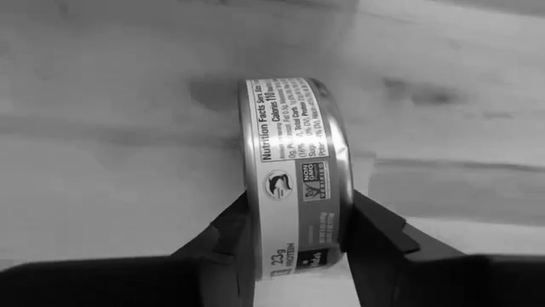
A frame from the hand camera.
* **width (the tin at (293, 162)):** 0.035m
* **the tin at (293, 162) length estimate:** 0.070m
